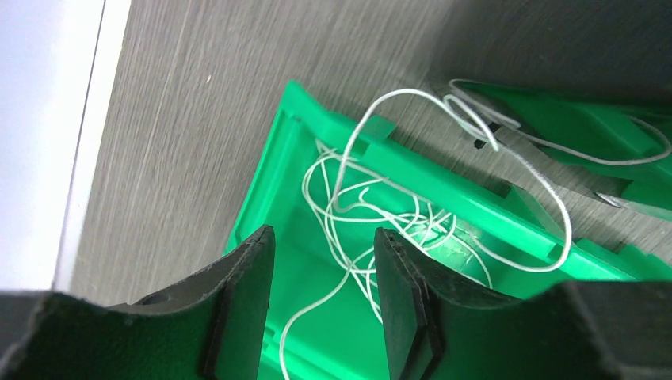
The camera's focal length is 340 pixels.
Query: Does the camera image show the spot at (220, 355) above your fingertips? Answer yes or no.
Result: no
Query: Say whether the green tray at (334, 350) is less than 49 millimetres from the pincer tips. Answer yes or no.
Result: no
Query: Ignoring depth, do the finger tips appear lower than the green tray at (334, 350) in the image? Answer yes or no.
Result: no
